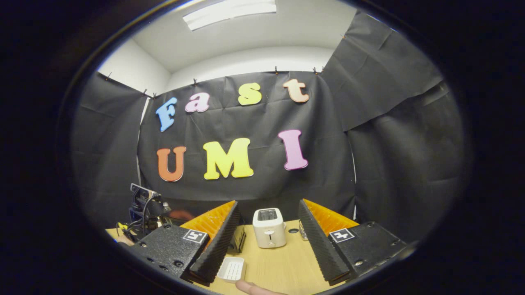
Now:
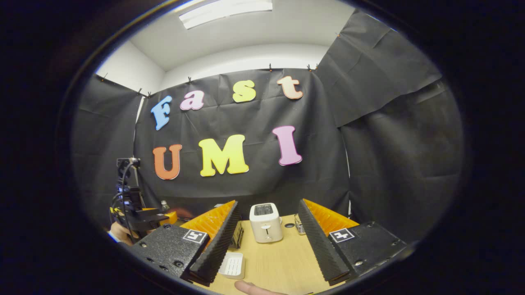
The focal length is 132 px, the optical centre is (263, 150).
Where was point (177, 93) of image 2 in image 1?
[182, 94]
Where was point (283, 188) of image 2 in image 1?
[288, 193]
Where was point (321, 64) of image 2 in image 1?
[327, 66]
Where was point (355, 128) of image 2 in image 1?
[362, 132]
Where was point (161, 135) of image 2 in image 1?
[165, 137]
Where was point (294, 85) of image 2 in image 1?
[300, 88]
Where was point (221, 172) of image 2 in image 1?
[225, 175]
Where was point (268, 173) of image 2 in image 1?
[274, 178]
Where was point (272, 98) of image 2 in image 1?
[278, 101]
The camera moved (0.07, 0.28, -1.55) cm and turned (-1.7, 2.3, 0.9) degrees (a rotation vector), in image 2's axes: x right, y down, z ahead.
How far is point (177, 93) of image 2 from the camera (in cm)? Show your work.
In image 1: (182, 94)
Lens distortion: too large to triangulate
Depth ~ 98.3 cm
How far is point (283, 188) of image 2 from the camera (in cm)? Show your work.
In image 1: (288, 193)
Lens distortion: too large to triangulate
Depth ~ 89.9 cm
